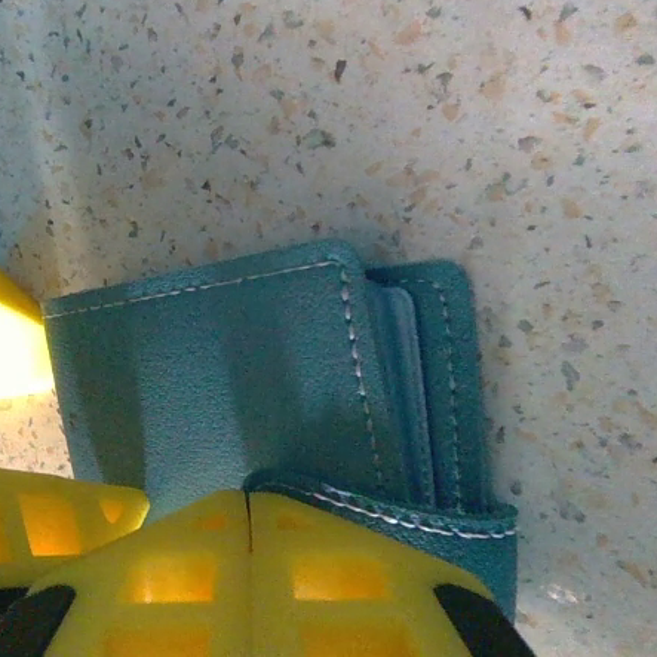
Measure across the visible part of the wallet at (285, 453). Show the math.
Real size ≈ 6.4 cm
Endpoints: (130, 485), (483, 414)
Size in the image = √((483 - 130)² + (485 - 414)²) = 360 px
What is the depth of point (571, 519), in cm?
9.3
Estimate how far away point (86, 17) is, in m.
0.123
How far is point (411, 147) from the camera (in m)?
0.096
